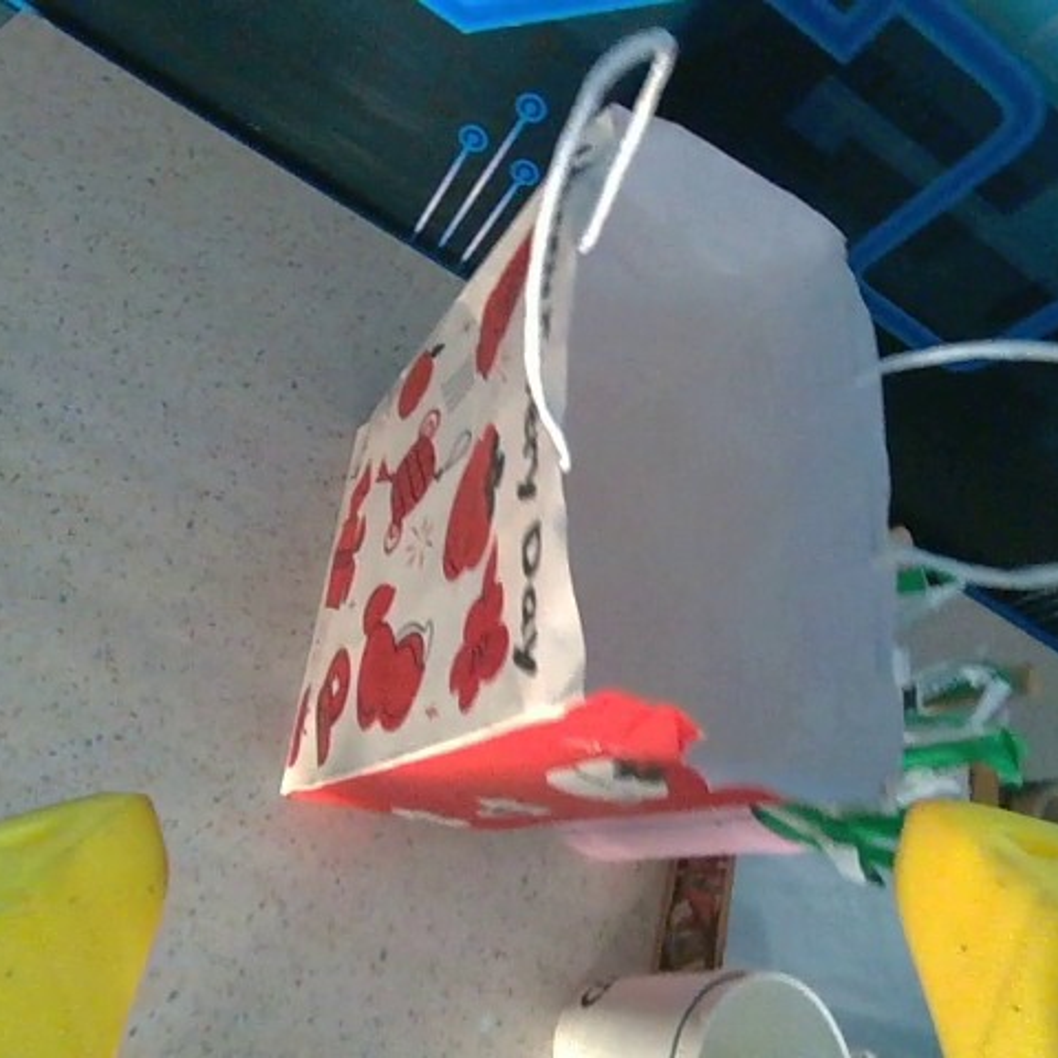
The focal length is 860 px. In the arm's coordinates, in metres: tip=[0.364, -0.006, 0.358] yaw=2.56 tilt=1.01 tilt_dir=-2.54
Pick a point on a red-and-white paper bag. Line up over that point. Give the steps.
Red-and-white paper bag: at (693, 441)
Going straight down, the gripper lands at: (125, 894)
Error right in the image ≈ 0.127 m
Error up in the image ≈ 0.141 m
Image right, in the arm's axes = (cos(yaw), sin(yaw)) = (cos(2.56), sin(2.56)) = (-0.836, 0.549)
Image up, in the arm's axes = (-sin(yaw), cos(yaw)) = (-0.549, -0.836)
Move = error right × image right + error up × image up = 0.127 × (-0.836, 0.549) + 0.141 × (-0.549, -0.836) = (-0.184, -0.048) m
New position = tip + move = (0.364, -0.006) + (-0.184, -0.048) = (0.180, -0.054) m
Length of the move = √((-0.184)² + (-0.048)²) = 0.190 m
Lined up already (within 0.02 m)? 0.190 ≥ 0.02, so no
